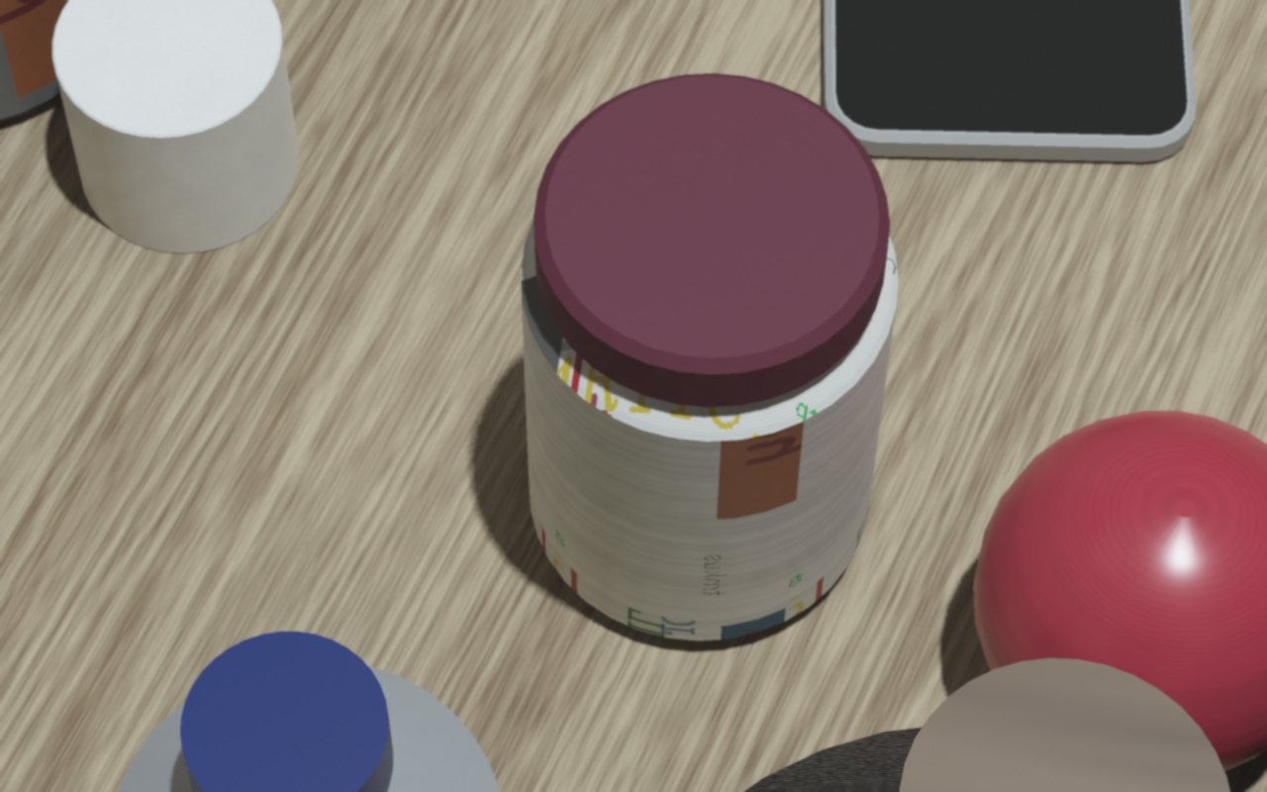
Prompt: Which has the larger distance to the camera, the jar at (706, 353) or the cylinder at (178, 116)?
Response: The cylinder.

Prompt: Which would the camera see as farther away: the surface at (792, 6) or the ball at (1140, 565)?
Response: The surface at (792, 6).

Prompt: Determine the distance from the ball at (1140, 565) to the surface at (874, 257).
Response: 0.071 m.

Prompt: Nearer to camera: the surface at (874, 257), or the surface at (902, 443)?
Response: The surface at (874, 257).

Prompt: Estimate, in the real 3D scene, the distance from the cylinder at (178, 116) to the surface at (15, 520).
Response: 0.084 m.

